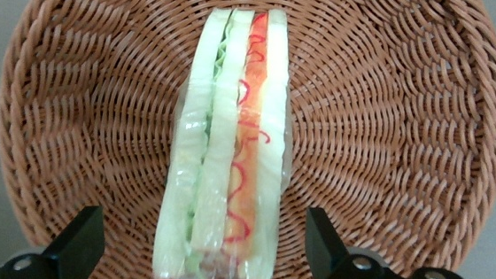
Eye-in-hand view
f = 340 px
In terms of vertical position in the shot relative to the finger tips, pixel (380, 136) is further up.
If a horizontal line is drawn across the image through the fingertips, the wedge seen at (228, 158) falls above it.
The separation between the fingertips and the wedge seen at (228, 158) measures 1.3 in.
